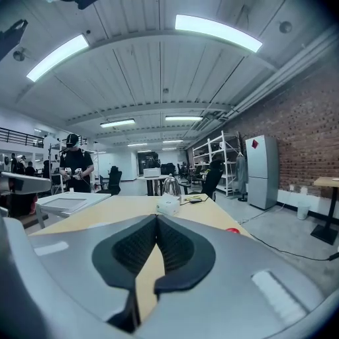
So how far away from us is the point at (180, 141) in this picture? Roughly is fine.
Along the camera's viewing axis, the point at (180, 141) is 17 feet out.
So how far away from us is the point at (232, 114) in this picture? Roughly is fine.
Along the camera's viewing axis, the point at (232, 114) is 9 feet out.
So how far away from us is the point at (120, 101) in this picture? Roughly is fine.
Along the camera's viewing axis, the point at (120, 101) is 7 feet out.
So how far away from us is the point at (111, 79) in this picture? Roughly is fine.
Along the camera's viewing axis, the point at (111, 79) is 5 feet out.
